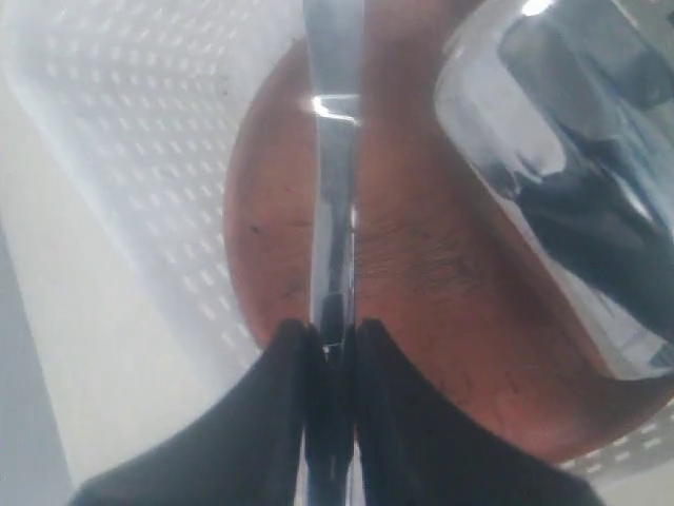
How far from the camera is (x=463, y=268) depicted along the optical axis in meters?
0.14

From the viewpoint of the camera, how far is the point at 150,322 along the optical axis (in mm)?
286

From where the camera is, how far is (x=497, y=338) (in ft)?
0.46

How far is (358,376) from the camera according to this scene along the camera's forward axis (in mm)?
103

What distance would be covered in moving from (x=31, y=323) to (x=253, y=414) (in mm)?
313

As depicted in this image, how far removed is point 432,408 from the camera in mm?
78

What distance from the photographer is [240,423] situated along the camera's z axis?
72mm

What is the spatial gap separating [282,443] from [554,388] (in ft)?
0.31

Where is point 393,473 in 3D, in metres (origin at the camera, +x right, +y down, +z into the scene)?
(0.007, 0.030, 0.065)

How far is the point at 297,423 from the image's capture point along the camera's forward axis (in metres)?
0.09

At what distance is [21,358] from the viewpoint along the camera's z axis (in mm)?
331

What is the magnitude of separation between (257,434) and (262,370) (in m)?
0.02

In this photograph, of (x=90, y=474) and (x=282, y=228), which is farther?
(x=90, y=474)

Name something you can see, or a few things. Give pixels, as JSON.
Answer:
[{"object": "knife", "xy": [335, 158]}]

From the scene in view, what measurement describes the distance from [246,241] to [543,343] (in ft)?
0.28

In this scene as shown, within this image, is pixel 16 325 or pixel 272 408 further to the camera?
pixel 16 325

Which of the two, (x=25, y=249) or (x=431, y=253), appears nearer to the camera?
(x=431, y=253)

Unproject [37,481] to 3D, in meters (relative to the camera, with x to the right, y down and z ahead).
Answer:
(-0.194, 0.164, 0.340)
